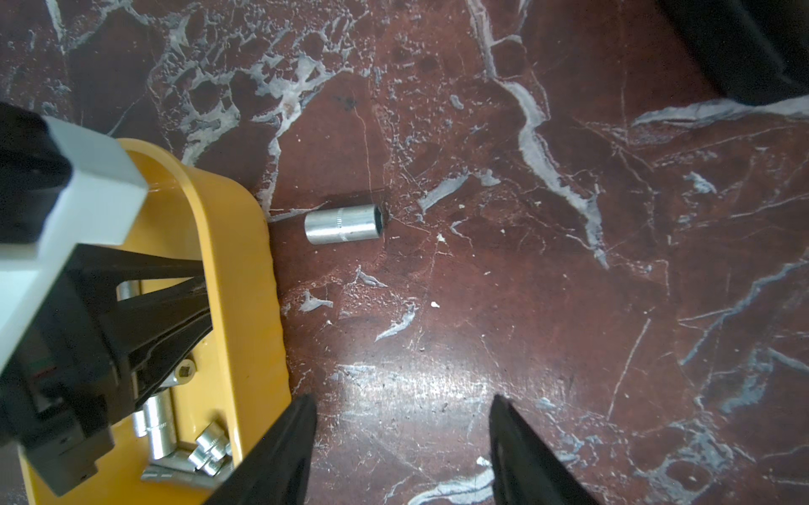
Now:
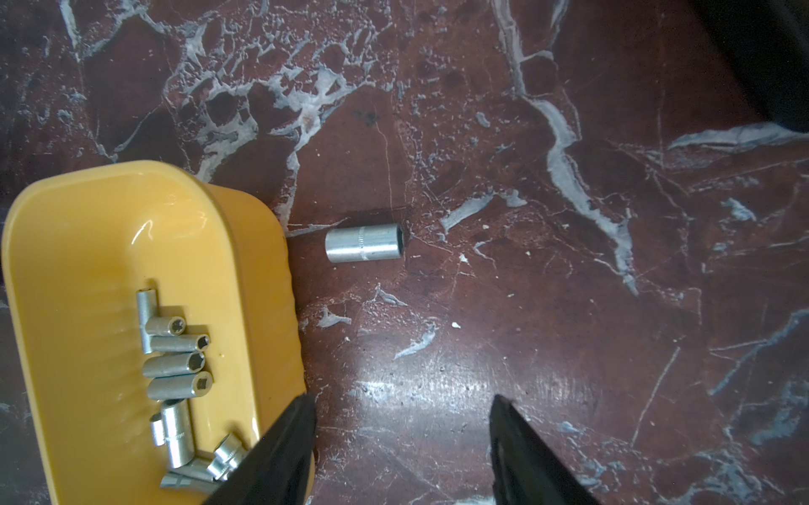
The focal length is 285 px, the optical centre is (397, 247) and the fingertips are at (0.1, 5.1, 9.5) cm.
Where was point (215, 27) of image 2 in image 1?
[198, 19]
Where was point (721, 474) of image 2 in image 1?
[694, 444]
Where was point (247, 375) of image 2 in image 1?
[224, 360]
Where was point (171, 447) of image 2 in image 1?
[153, 437]
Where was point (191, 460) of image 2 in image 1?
[173, 451]
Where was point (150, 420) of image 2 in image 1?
[132, 411]
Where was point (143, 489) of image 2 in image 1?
[125, 483]
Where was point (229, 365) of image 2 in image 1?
[211, 353]
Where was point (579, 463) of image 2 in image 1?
[557, 439]
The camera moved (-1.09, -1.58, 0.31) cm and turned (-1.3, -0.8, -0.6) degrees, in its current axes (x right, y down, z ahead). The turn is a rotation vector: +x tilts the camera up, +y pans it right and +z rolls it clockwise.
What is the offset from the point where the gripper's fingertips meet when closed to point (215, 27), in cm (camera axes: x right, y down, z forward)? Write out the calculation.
In image 1: (198, 19)
Lens distortion: small
With the camera's turn undone = (198, 19) rotated by (1.3, 0.8, 0.6) degrees = (203, 8)
Disparity in y = 8 - 27 = -19 px
Pixels from centre = 8 - 247 = -239 px
Depth = (focal length · move down - pixels from centre · move ahead) / disparity = (285 · (-1.58) - (-239) · 0.31) / (-19) = (-450.3 - (-74.09)) / (-19) = -376.21 / (-19) = 19.8 cm
Right of the camera ≈ -12.7 cm
Down from the camera ≈ -14.3 cm
Offset = (right, down, depth) - fingertips = (-12.7, -14.3, 19.8) - (0.1, 5.1, 9.5) = (-12.8, -19.4, 10.3) cm
If I closed now, would that point be between the fingertips? no
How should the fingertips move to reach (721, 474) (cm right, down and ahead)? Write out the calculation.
In image 1: (694, 444)
Lens distortion: small
With the camera's turn undone = (694, 444) rotated by (1.3, 0.8, 0.6) degrees = (696, 440)
Disparity in y = 440 - 474 = -34 px
Pixels from centre = 440 - 247 = 193 px
Depth = (focal length · move down - pixels from centre · move ahead) / disparity = (285 · (-1.58) - 193 · 0.31) / (-34) = (-450.3 - 59.83) / (-34) = -510.13 / (-34) = 15.0 cm
Right of the camera ≈ 17.1 cm
Down from the camera ≈ 11.2 cm
Offset = (right, down, depth) - fingertips = (17.1, 11.2, 15.0) - (0.1, 5.1, 9.5) = (17.0, 6.1, 5.5) cm
If I closed now, would that point be between the fingertips? no
